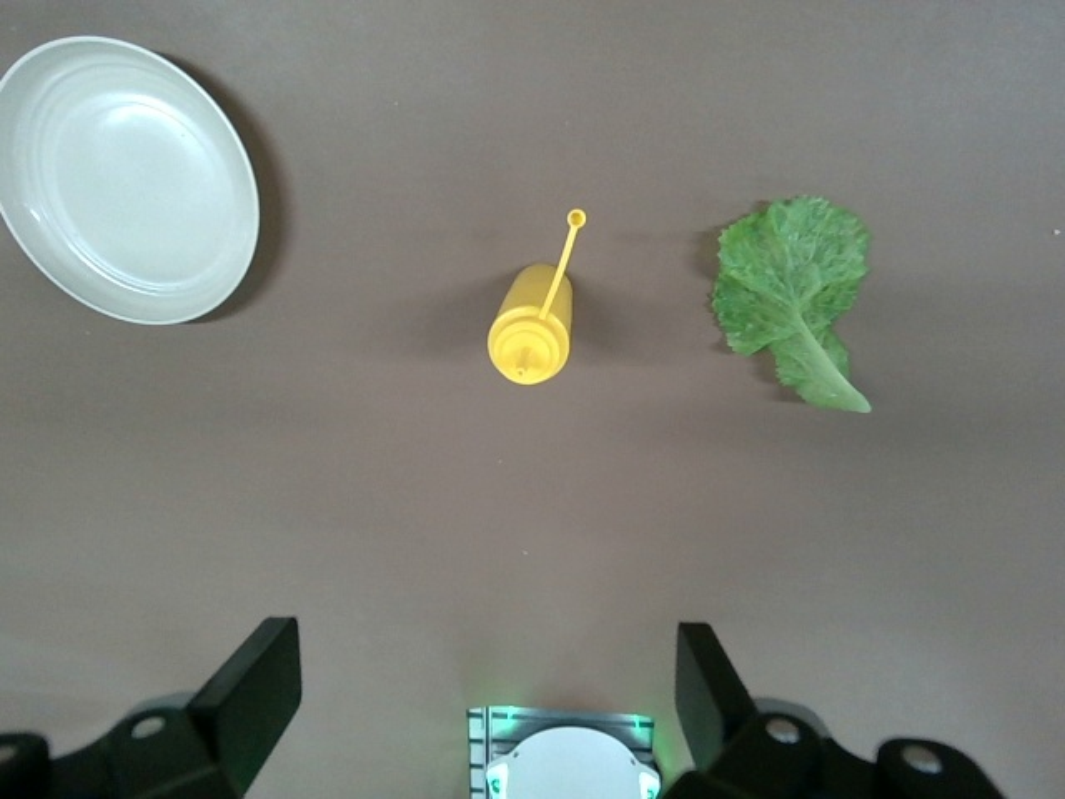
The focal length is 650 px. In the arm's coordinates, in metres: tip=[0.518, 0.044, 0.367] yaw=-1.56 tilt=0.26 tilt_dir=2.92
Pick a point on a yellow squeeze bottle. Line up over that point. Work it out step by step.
Yellow squeeze bottle: pixel (530, 328)
Spot straight below the gripper: (536, 372)
Error right in the picture ≈ -0.004 m
Error up in the picture ≈ 0.024 m
Picture right, in the arm's axes = (cos(yaw), sin(yaw)) = (cos(-1.56), sin(-1.56)) = (0.011, -1.000)
Picture up, in the arm's axes = (-sin(yaw), cos(yaw)) = (1.000, 0.011)
Move = error right * picture right + error up * picture up = -0.004 * (0.011, -1.000) + 0.024 * (1.000, 0.011) = (0.024, 0.004) m
Target = tip + move = (0.518, 0.044) + (0.024, 0.004) = (0.542, 0.048) m
Distance to move = sqrt(0.024^2 + 0.004^2) = 0.024 m
Lined up before the move (within 0.02 m)? 0.024 >= 0.02, so no
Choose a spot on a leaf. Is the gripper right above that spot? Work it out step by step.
Leaf: pixel (792, 257)
Spot straight below the gripper: (536, 372)
Error right in the picture ≈ 0.179 m
Error up in the picture ≈ 0.045 m
Picture right, in the arm's axes = (cos(yaw), sin(yaw)) = (cos(-1.56), sin(-1.56)) = (0.011, -1.000)
Picture up, in the arm's axes = (-sin(yaw), cos(yaw)) = (1.000, 0.011)
Move = error right * picture right + error up * picture up = 0.179 * (0.011, -1.000) + 0.045 * (1.000, 0.011) = (0.047, -0.179) m
Target = tip + move = (0.518, 0.044) + (0.047, -0.179) = (0.565, -0.135) m
Distance to move = sqrt(0.047^2 + (-0.179)^2) = 0.185 m
Lined up (within 0.02 m)? 0.185 >= 0.02, so no
